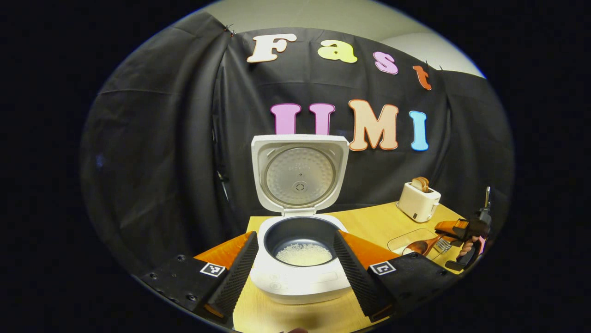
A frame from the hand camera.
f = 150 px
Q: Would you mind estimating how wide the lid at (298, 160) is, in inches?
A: 8.7 in.
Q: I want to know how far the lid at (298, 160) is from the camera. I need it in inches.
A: 13.2 in.
